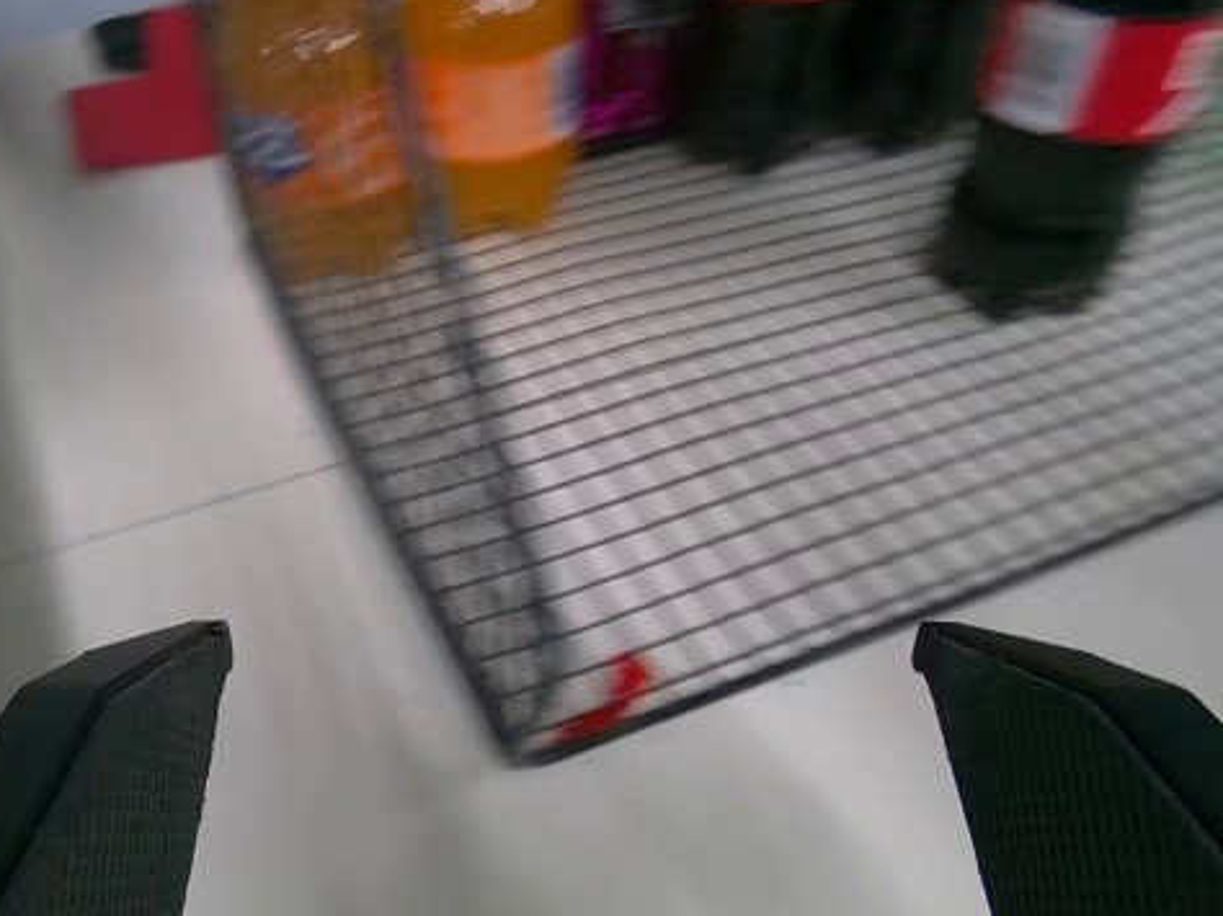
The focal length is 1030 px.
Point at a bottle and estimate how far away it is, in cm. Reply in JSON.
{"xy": [1113, 34], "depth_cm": 27.5}
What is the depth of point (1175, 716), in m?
0.073
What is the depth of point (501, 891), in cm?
21.7
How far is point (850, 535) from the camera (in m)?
0.283
